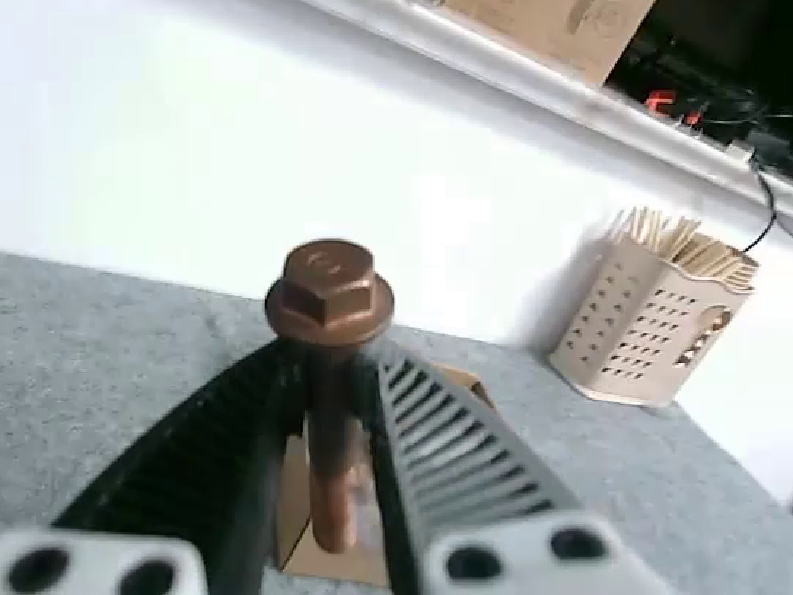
To fit around the perforated holder located at [647, 321], the fingers should spread 5.6 inches.
The perforated holder located at [647, 321] appears at a camera distance of 26.1 inches.
